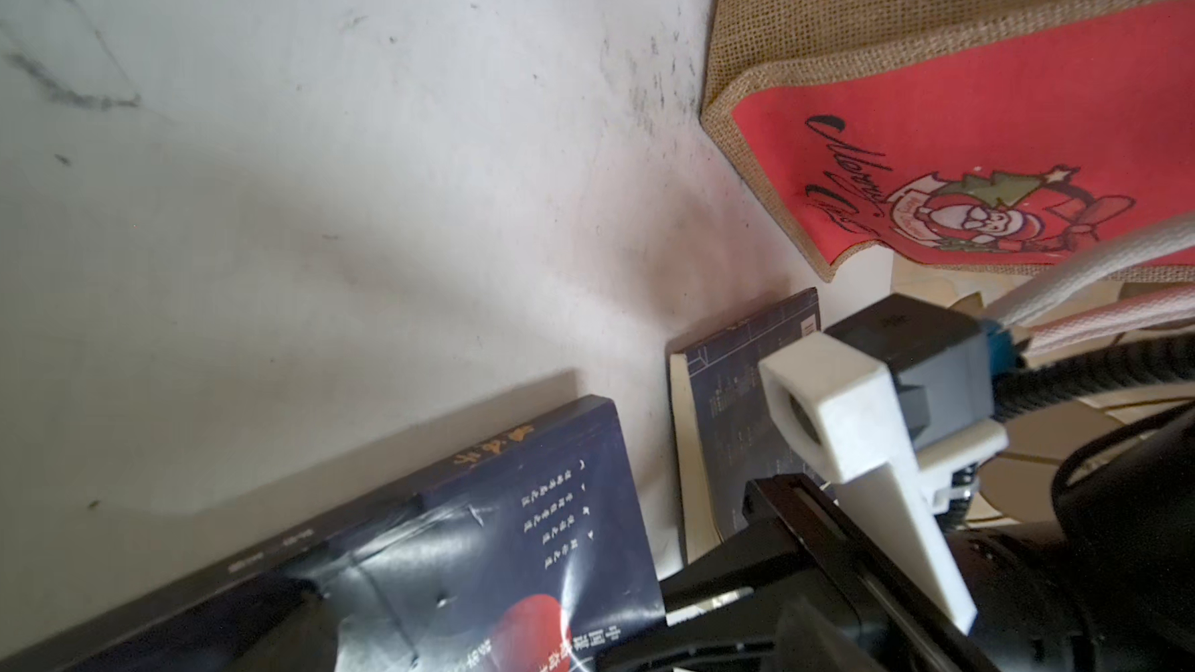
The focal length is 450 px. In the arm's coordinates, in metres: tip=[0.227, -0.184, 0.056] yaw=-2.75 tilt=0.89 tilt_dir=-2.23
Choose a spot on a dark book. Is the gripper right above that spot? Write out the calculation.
Dark book: pixel (399, 636)
Where the gripper would land: (465, 570)
Gap right in the picture: about -0.017 m
Gap up in the picture: about -0.010 m
Picture right, in the arm's axes = (cos(yaw), sin(yaw)) = (cos(-2.75), sin(-2.75)) = (-0.924, -0.382)
Picture up, in the arm's axes = (-sin(yaw), cos(yaw)) = (0.382, -0.924)
Move = gap right * picture right + gap up * picture up = -0.017 * (-0.924, -0.382) + (-0.010) * (0.382, -0.924) = (0.012, 0.016) m
Target = tip + move = (0.227, -0.184) + (0.012, 0.016) = (0.239, -0.168) m
Distance to move = sqrt(0.012^2 + 0.016^2) = 0.02000 m
Lined up (within 0.02 m)? 0.02000 >= 0.02, so no
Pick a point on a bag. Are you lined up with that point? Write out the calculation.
Bag: pixel (966, 120)
Where the gripper would land: (465, 570)
Gap right in the picture: about 0.196 m
Gap up in the picture: about 0.143 m
Picture right, in the arm's axes = (cos(yaw), sin(yaw)) = (cos(-2.75), sin(-2.75)) = (-0.924, -0.382)
Picture up, in the arm's axes = (-sin(yaw), cos(yaw)) = (0.382, -0.924)
Move = gap right * picture right + gap up * picture up = 0.196 * (-0.924, -0.382) + 0.143 * (0.382, -0.924) = (-0.126, -0.207) m
Target = tip + move = (0.227, -0.184) + (-0.126, -0.207) = (0.101, -0.391) m
Distance to move = sqrt((-0.126)^2 + (-0.207)^2) = 0.242 m
Lined up (within 0.02 m)? 0.242 >= 0.02, so no
